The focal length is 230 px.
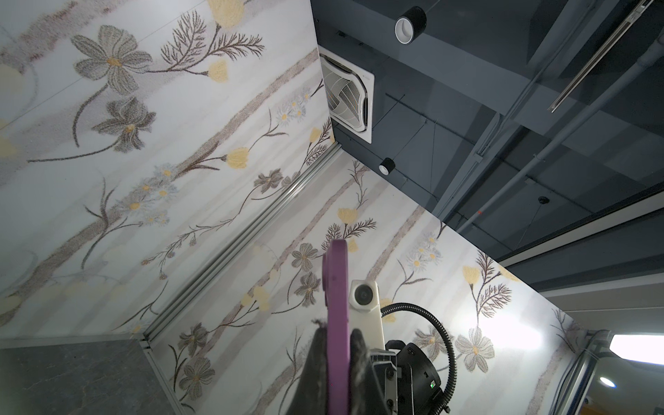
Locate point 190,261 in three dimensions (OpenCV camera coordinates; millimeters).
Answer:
(-500, 178, 773)

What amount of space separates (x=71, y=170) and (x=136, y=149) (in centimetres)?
10.2

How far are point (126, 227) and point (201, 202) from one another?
17.4 centimetres

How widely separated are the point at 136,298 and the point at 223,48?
0.697 m

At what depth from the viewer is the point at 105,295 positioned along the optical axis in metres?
0.603

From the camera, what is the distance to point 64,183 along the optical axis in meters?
0.423

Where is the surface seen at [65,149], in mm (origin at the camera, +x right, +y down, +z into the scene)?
(-475, -90, 400)

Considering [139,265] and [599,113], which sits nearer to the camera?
[139,265]

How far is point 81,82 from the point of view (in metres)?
0.371

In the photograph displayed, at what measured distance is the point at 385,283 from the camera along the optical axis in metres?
0.800

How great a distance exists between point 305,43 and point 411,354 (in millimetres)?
725

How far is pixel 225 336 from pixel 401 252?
65.6 centimetres

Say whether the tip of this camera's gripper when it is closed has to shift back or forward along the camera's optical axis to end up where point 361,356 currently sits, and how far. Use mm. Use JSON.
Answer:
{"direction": "back", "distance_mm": 21}

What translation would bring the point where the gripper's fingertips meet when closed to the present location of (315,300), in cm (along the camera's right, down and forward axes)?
(-8.1, 25.6, 70.1)

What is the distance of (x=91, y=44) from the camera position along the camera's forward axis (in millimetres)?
357

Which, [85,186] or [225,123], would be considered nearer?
[85,186]

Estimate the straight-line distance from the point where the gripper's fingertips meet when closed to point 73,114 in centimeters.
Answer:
56.3

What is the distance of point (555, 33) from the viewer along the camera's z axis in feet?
4.881

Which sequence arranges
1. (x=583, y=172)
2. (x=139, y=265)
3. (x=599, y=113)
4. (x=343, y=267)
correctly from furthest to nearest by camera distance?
(x=583, y=172), (x=599, y=113), (x=139, y=265), (x=343, y=267)

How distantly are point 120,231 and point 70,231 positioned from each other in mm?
82

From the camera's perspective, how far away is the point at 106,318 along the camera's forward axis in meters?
0.637

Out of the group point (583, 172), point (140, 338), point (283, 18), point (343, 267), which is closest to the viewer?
point (343, 267)

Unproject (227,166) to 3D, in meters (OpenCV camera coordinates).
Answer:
(-0.329, -0.107, 0.680)

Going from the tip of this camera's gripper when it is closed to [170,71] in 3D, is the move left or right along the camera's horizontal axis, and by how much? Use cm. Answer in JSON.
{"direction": "left", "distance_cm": 33.0}

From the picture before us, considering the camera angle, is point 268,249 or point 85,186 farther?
point 268,249

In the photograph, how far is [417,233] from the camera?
85.9cm

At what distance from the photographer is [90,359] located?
0.551 m
